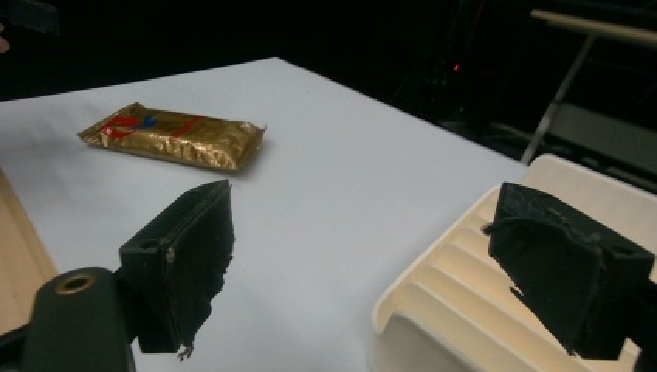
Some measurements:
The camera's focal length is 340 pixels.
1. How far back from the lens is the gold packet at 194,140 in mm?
It's about 372mm away.
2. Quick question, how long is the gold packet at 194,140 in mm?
188mm.
